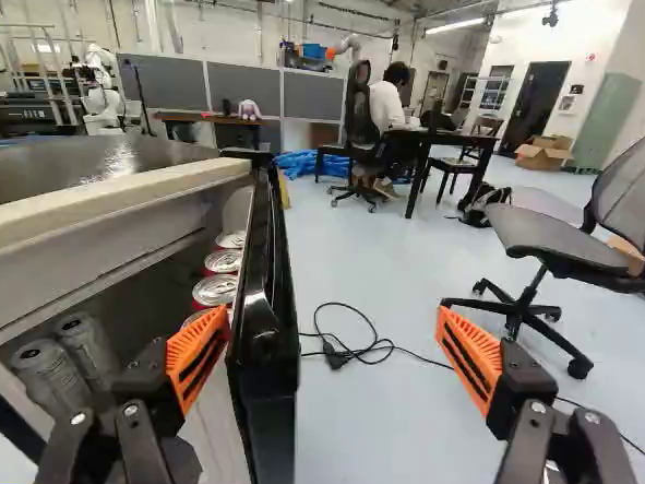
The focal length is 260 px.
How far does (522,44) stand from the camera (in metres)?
6.071

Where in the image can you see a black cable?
(336,354)

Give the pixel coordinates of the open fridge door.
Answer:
[264, 347]

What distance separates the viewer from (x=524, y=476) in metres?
0.074

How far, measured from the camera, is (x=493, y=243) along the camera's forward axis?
2147 millimetres

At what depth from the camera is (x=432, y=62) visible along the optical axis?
7667 millimetres

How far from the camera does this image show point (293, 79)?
3.464m

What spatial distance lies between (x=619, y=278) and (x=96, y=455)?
4.292 ft

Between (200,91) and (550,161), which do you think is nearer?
(200,91)

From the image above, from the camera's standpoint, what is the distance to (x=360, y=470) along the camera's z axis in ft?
2.314

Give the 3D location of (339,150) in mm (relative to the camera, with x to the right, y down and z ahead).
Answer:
(222, -1120, 3253)

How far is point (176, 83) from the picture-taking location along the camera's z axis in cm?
296.4

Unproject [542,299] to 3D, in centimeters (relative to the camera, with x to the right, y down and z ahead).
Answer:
(133.8, 35.1, 149.2)

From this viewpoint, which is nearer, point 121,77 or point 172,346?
point 172,346

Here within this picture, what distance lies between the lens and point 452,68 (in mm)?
7698

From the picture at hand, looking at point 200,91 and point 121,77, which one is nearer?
point 121,77

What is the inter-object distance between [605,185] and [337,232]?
1.538m

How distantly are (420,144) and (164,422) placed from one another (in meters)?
2.481

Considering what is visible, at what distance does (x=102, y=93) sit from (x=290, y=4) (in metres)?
6.879
